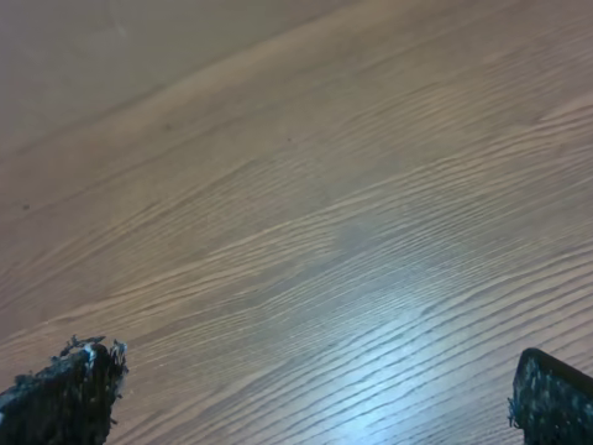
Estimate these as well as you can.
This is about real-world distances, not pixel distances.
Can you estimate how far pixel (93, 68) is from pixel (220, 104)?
Somewhere around 8.9 inches.
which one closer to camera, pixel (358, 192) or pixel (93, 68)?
Pixel (358, 192) is closer.
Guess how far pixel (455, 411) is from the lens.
It's roughly 13.8 inches from the lens.
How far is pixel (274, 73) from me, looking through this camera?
25.6 inches or so.
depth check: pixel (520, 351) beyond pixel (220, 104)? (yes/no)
no
